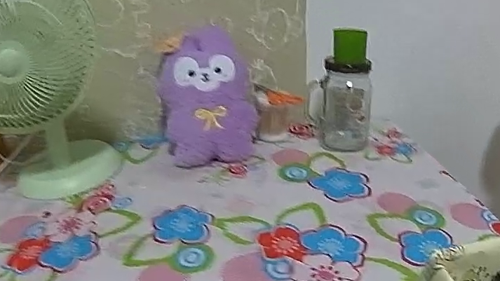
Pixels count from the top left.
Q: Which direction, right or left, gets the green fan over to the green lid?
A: right
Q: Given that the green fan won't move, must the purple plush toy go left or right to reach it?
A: left
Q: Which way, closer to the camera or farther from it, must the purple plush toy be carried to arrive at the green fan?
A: closer
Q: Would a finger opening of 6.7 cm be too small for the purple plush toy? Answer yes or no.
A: Yes.
